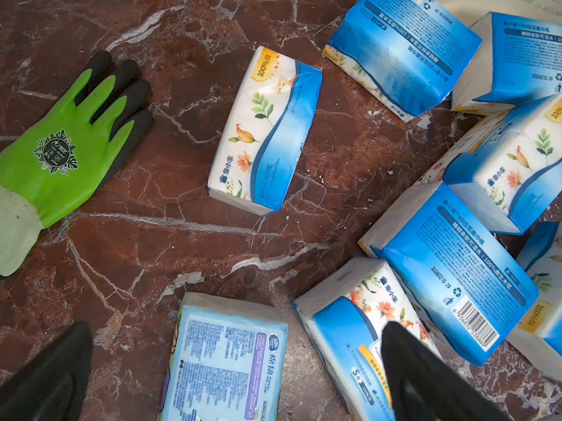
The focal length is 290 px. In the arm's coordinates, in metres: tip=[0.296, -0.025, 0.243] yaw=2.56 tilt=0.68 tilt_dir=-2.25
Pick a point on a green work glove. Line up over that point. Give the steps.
Green work glove: pixel (59, 153)
Spot straight below the gripper: (222, 267)
Error right in the image ≈ -0.173 m
Error up in the image ≈ 0.111 m
Image right, in the arm's axes = (cos(yaw), sin(yaw)) = (cos(2.56), sin(2.56)) = (-0.836, 0.549)
Image up, in the arm's axes = (-sin(yaw), cos(yaw)) = (-0.549, -0.836)
Move = error right × image right + error up × image up = -0.173 × (-0.836, 0.549) + 0.111 × (-0.549, -0.836) = (0.084, -0.188) m
Target = tip + move = (0.296, -0.025) + (0.084, -0.188) = (0.380, -0.213) m
Length of the move = √(0.084² + (-0.188)²) = 0.206 m
Lined up before the move (within 0.02 m)? 0.206 ≥ 0.02, so no
